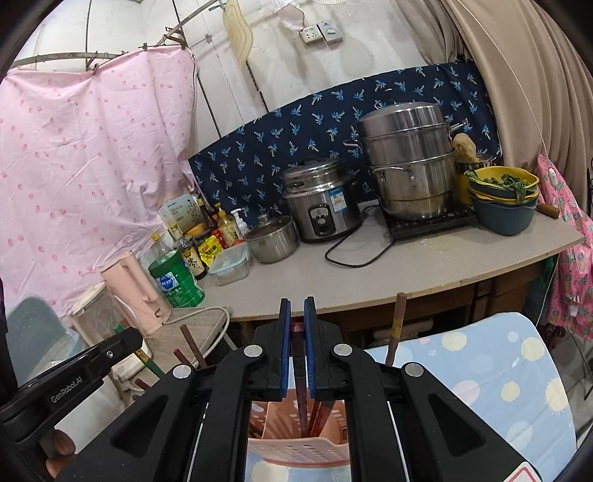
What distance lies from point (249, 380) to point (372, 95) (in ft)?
3.22

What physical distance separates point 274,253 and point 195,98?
97.6cm

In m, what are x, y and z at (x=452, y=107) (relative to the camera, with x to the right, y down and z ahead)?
(0.623, -0.573, 0.638)

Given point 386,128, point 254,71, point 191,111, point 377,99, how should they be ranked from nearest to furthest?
point 386,128 < point 377,99 < point 254,71 < point 191,111

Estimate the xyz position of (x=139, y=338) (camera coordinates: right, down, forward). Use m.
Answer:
(-0.128, 0.072, 0.143)

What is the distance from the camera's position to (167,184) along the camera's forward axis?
0.93 m

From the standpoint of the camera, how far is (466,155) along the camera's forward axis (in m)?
0.55

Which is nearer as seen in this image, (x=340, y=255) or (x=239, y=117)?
(x=340, y=255)

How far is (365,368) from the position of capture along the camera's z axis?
0.219 feet

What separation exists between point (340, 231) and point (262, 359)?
702mm

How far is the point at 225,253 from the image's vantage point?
0.85 metres

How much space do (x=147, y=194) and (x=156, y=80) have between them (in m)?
0.58

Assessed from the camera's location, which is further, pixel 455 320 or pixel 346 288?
pixel 455 320

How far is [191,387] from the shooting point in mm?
59

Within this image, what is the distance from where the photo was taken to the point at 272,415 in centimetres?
22.2

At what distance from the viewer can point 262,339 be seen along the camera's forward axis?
0.293ft

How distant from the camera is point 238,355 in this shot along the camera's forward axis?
74 millimetres
